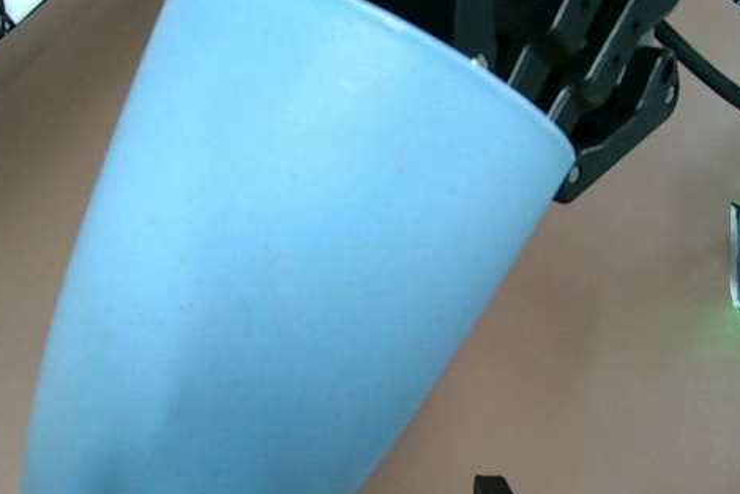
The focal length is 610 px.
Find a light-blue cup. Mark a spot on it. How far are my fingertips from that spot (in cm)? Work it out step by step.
Where the fingertips would meet: at (297, 487), depth: about 16.4 cm
Light-blue cup: at (322, 193), depth: about 7.5 cm
Forward = object depth - fingertip depth = 7.5 - 16.4 = -8.9 cm
Right of the fingertips: about 0.9 cm
Down from the fingertips: about -7.0 cm
Straight-line distance = sqrt(forward^2 + right^2 + down^2) = sqrt((-8.9)^2 + 0.9^2 + (-7.0)^2) = 11.4 cm
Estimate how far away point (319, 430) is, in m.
0.09
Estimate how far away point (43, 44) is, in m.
0.65
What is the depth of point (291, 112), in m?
0.07
